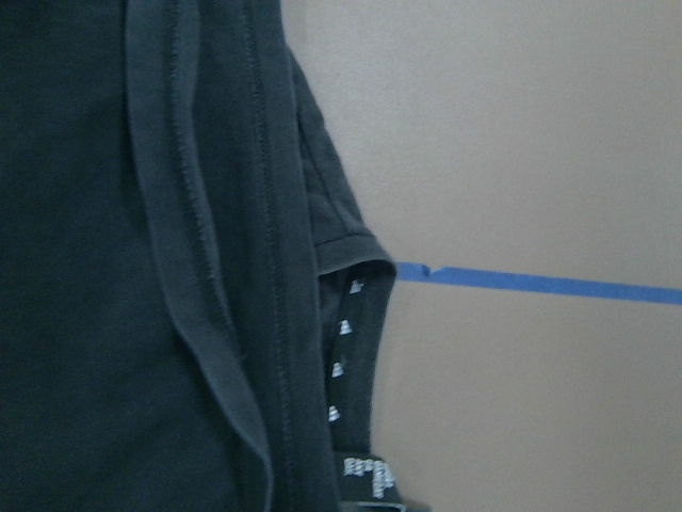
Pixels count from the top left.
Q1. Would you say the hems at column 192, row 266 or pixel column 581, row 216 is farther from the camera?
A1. pixel column 581, row 216

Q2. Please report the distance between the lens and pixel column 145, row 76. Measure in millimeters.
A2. 226 mm

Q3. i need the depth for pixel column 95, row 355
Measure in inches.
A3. 7.8 in

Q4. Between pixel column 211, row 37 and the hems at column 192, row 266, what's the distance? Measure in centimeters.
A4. 11.5 cm

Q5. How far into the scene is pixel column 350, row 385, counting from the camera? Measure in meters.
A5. 0.232 m

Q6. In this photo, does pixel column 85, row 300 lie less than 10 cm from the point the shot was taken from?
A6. no

